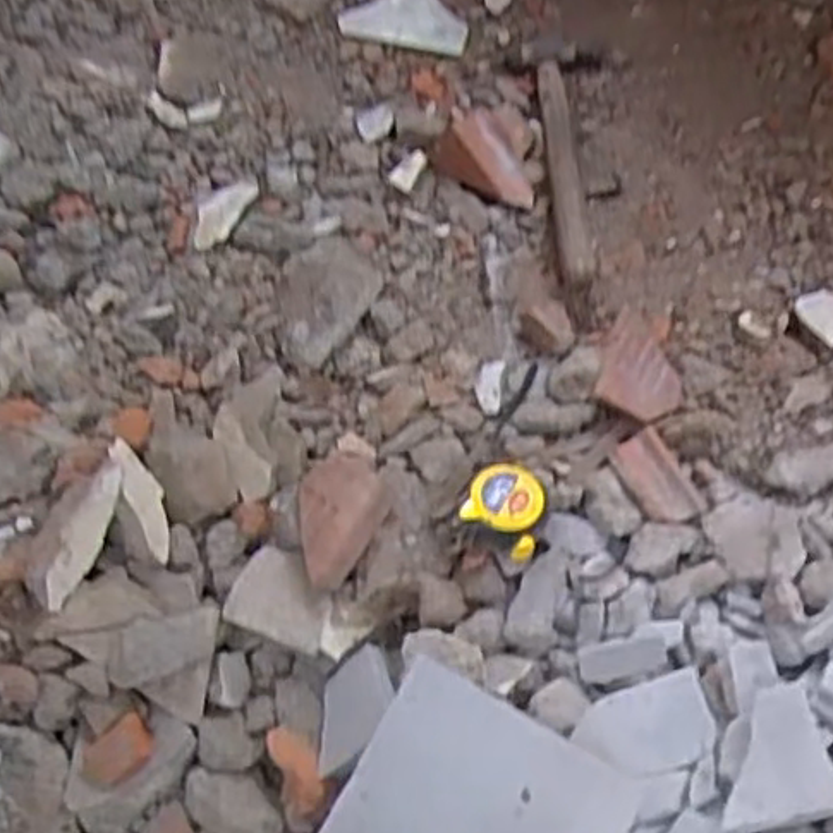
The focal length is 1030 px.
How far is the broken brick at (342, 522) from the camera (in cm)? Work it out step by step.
Edges: (328, 455), (340, 587)
Real size ≈ 11.9 cm
Apparent size = √((340 − 328)² + (587 − 455)²) = 133 px
Depth = focal length × real size / apparent size = 1030 × 11.9 / 133 = 92.2 cm
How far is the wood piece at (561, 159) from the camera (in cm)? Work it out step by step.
Edges: (544, 61), (580, 283)
Real size ≈ 23.8 cm
Apparent size = √((580 − 544)² + (283 − 61)²) = 225 px
Depth = focal length × real size / apparent size = 1030 × 23.8 / 225 = 109.0 cm
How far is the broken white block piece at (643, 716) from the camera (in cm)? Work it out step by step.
Edges: (570, 739), (704, 693)
Real size ≈ 11.4 cm
Apparent size = √((704 − 570)² + (739 − 693)²) = 142 px
Depth = focal length × real size / apparent size = 1030 × 11.4 / 142 = 82.7 cm
